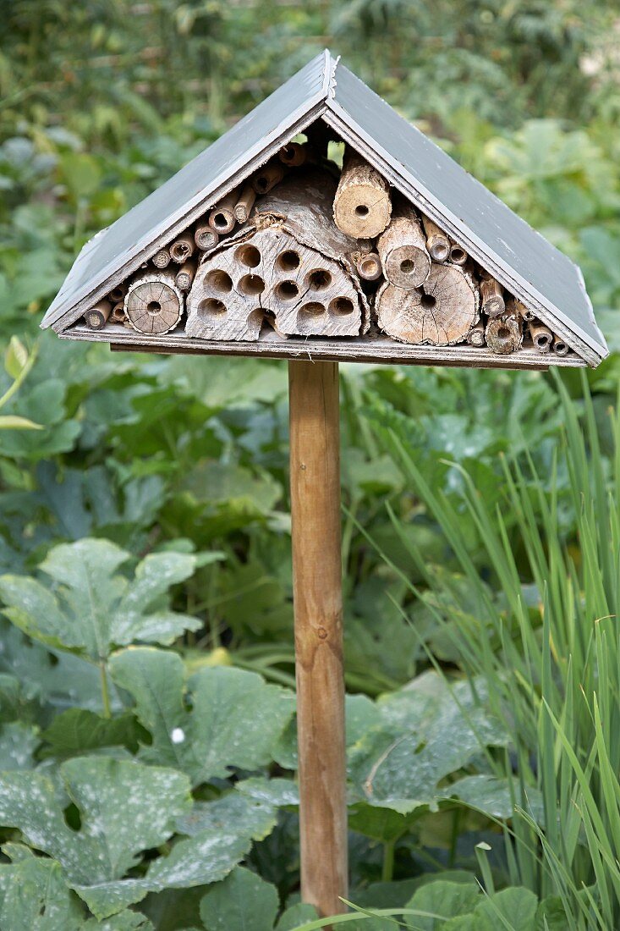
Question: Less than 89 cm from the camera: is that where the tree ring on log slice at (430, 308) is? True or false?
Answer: False.

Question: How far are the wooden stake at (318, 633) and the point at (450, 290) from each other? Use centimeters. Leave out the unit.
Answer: 53.0

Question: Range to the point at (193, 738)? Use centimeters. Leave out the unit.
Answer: 232.2

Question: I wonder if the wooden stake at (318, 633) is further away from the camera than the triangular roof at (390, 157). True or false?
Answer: True.

